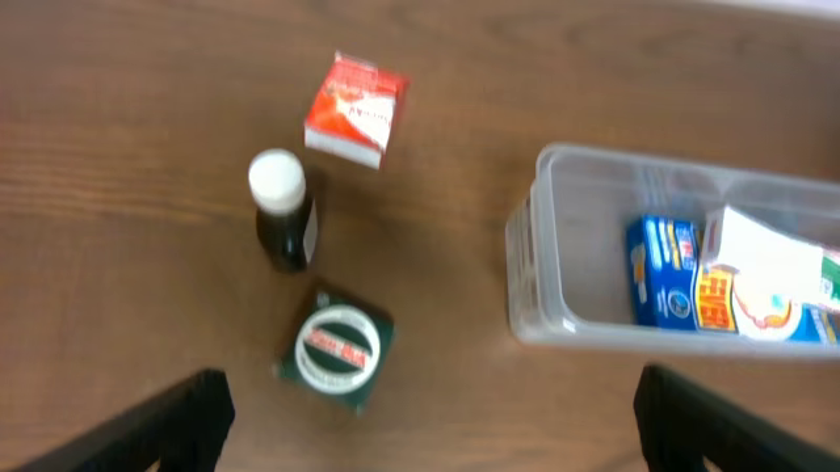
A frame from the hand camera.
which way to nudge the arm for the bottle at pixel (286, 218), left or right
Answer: left
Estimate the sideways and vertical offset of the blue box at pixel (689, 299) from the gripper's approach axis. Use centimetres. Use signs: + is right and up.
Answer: [21.5, -12.4]
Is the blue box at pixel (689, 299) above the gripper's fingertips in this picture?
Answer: yes
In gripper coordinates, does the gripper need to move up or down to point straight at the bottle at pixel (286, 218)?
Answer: down
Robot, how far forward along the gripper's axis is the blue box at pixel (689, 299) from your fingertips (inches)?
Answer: 8.5
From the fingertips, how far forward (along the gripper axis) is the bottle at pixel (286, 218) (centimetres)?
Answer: 16.2
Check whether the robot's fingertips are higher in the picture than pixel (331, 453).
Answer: yes
